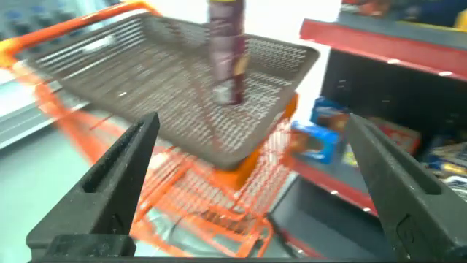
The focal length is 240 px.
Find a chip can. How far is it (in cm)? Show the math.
Position in the image: (226, 51)
Edges: (210, 53), (245, 51)
Size in pixels = sqrt((245 - 210)^2 + (53 - 51)^2) = 35 px
Physical size: about 5.7 cm
Distance from the camera = focal length * physical size / size in pixels = 240 * 5.7 / 35 = 39.1 cm
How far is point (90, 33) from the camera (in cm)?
52.3
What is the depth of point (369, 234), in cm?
91.8
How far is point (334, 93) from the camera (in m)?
0.770
